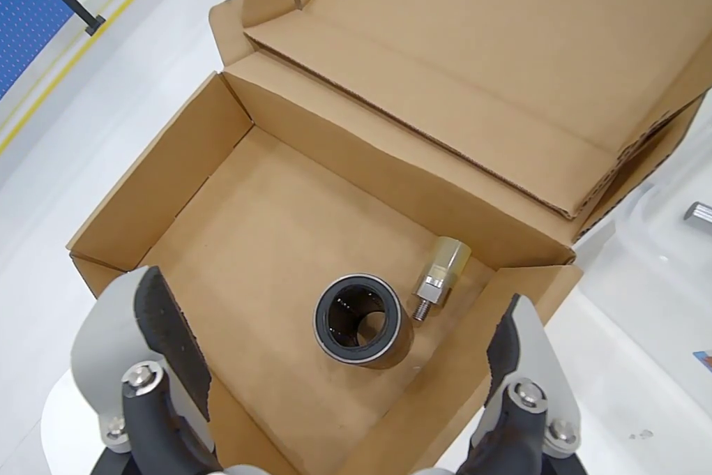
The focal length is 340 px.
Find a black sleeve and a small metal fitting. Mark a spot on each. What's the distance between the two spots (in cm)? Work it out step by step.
Black sleeve: pixel (357, 329), depth ~ 24.6 cm
Small metal fitting: pixel (438, 277), depth ~ 22.3 cm
Difference in the image plane ~ 6.5 cm
Depth difference = 24.6 - 22.3 = 2.3 cm
Straight-line distance = sqrt(difference in the image plane**2 + depth difference**2) = sqrt(6.5**2 + 2.3**2) = 6.9 cm
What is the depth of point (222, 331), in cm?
28.5
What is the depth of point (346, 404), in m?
0.239
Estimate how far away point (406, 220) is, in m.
0.262
